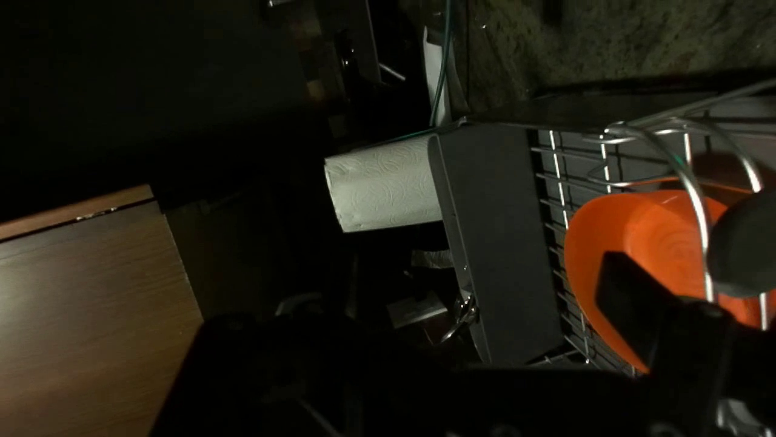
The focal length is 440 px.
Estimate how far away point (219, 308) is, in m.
0.70
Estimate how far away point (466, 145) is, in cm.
47.4
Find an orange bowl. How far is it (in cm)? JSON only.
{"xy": [597, 242], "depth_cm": 34.4}
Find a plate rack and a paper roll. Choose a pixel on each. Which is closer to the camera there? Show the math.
Plate rack: at (561, 182), depth ≈ 46.5 cm
Paper roll: at (385, 186), depth ≈ 68.5 cm
Depths: 46.5 < 68.5
Closer to the camera: plate rack
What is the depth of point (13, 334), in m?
0.57
